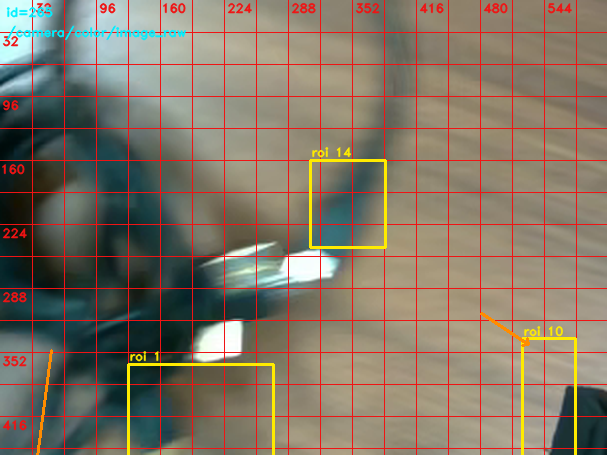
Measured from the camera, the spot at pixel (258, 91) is 9.3 inches away.
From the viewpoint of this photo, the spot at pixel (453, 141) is 9.2 inches away.
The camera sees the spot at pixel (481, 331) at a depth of 9.1 inches.
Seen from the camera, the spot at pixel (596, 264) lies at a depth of 9.1 inches.
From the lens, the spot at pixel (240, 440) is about 9.1 inches away.
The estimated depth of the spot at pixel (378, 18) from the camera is 9.3 inches.
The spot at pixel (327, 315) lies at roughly 9.2 inches from the camera.
